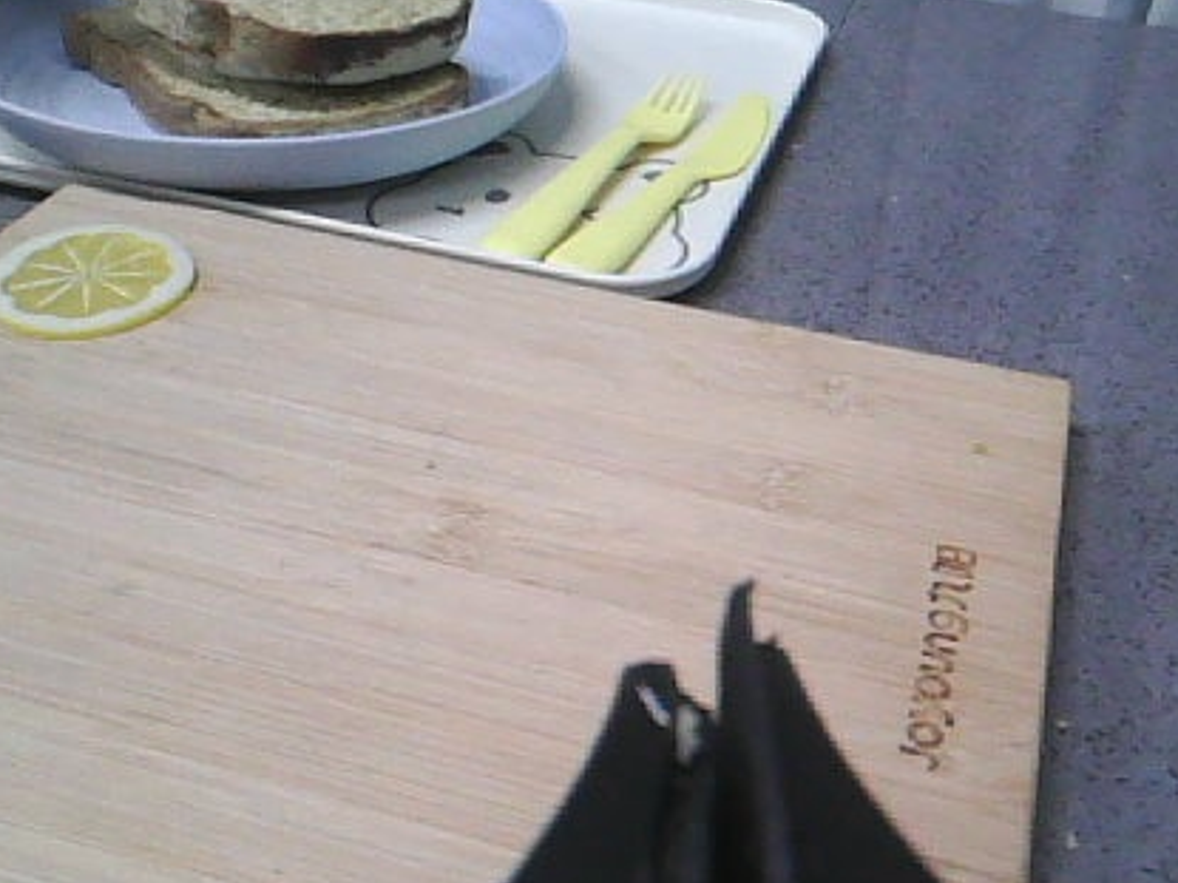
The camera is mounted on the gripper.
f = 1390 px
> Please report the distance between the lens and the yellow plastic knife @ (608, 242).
Around 47.2 cm.
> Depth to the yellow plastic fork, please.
Around 55.5 cm.
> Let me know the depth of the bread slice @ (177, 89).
Around 48.8 cm.
